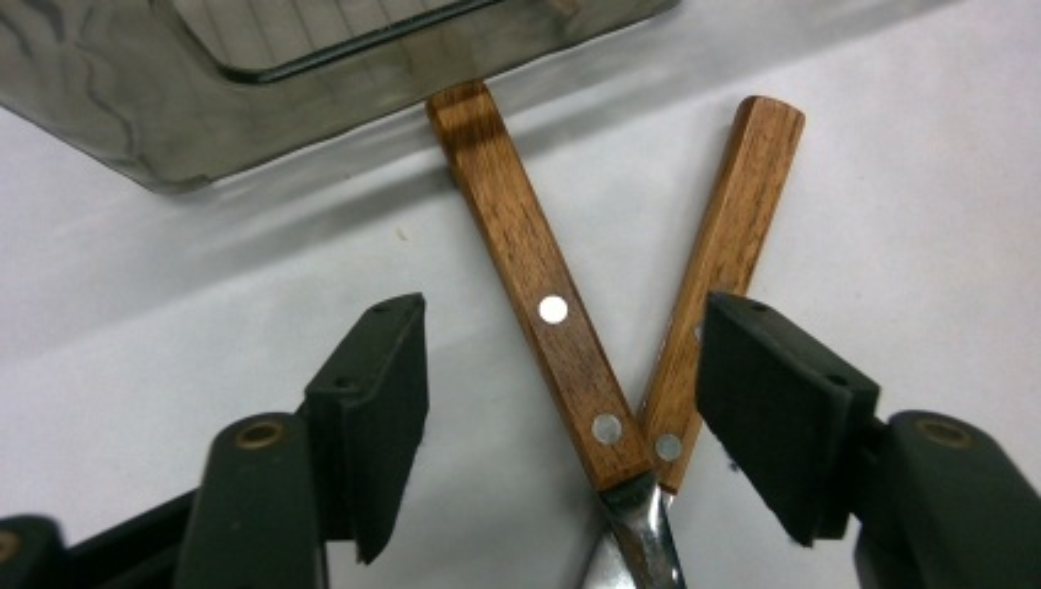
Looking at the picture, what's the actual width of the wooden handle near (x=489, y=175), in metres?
I'd estimate 0.014m.
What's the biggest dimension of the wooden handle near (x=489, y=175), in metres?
Estimated 0.098m.
